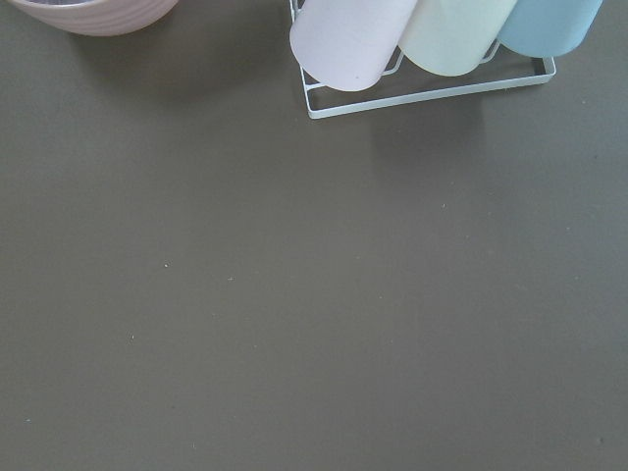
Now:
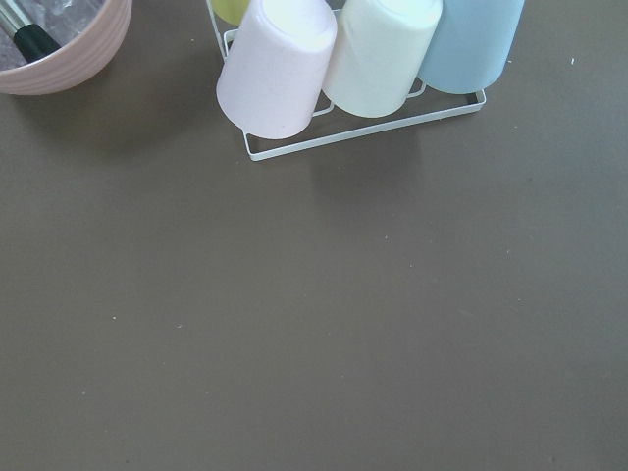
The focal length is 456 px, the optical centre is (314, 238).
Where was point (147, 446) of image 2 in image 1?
[192, 395]
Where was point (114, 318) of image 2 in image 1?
[165, 266]
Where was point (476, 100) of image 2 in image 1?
[544, 71]
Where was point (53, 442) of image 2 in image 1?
[99, 383]
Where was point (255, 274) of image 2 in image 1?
[308, 232]
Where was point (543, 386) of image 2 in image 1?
[595, 365]
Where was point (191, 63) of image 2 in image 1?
[254, 16]
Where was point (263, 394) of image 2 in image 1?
[310, 352]
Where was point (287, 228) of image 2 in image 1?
[343, 188]
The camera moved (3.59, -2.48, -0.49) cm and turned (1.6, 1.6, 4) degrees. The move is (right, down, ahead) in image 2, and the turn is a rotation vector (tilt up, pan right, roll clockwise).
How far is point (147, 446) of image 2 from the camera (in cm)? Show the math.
In image 1: (192, 395)
Lens distortion: small
Corrected for the turn = (192, 395) rotated by (-1.6, -1.6, -4) degrees = (189, 419)
Parallax in x = 189 - 147 = 42 px
Pixels from centre = 189 - 314 = -125 px
Depth = (focal length * move right - pixels from centre * move ahead) / parallax = (456 * 3.59 - (-125) * (-0.49)) / 42 = (1637.04 - 61.25) / 42 = 1575.79 / 42 = 37.5 cm
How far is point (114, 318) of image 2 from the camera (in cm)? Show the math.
In image 1: (165, 266)
Lens distortion: small
Corrected for the turn = (165, 266) rotated by (-1.6, -1.6, -4) degrees = (153, 290)
Parallax in x = 153 - 114 = 39 px
Pixels from centre = 153 - 314 = -161 px
Depth = (focal length * move right - pixels from centre * move ahead) / parallax = (456 * 3.59 - (-161) * (-0.49)) / 39 = (1637.04 - 78.89) / 39 = 1558.15 / 39 = 40.0 cm
